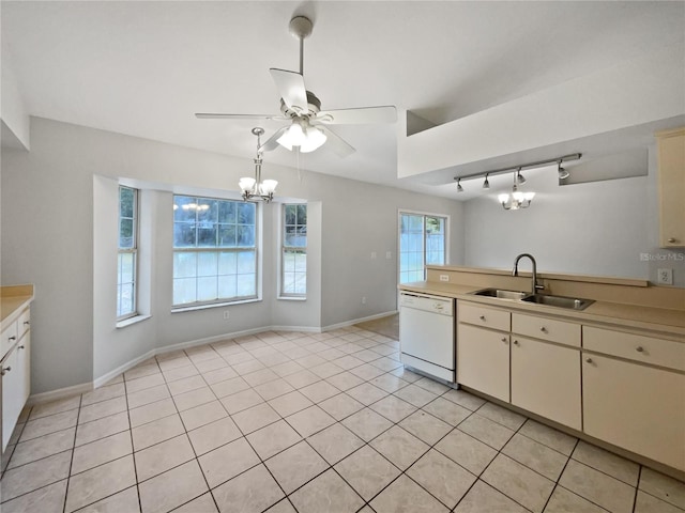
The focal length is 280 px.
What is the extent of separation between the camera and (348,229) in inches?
183

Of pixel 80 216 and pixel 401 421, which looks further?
pixel 80 216

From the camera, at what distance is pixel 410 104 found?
7.90 ft

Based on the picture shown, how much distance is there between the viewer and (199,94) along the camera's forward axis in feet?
7.22

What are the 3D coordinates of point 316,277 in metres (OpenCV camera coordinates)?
(-0.41, 0.32, 4.30)

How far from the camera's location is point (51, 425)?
6.84 ft

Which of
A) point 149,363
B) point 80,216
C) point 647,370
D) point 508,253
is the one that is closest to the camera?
point 647,370

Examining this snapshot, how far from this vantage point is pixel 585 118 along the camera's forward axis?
5.90 feet

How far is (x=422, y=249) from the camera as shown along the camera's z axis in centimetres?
630

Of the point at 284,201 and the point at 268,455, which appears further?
the point at 284,201

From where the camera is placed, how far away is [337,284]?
4535mm

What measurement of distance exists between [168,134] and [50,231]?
1365 millimetres

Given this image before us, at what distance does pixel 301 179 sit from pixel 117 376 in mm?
3196

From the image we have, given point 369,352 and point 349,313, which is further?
point 349,313

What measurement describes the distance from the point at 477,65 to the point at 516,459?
261 centimetres

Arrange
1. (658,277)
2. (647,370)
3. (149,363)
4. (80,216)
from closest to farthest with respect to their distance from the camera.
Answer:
(647,370), (658,277), (80,216), (149,363)

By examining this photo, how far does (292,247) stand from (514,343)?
10.6ft

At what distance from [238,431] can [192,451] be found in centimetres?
31

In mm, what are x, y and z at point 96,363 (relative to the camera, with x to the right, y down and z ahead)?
(-2371, 1038, 2672)

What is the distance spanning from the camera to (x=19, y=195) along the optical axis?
2.32 meters

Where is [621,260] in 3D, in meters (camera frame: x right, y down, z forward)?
(4.80, 0.06, 4.76)

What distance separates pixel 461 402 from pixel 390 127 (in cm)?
267

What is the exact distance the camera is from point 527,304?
84.4 inches
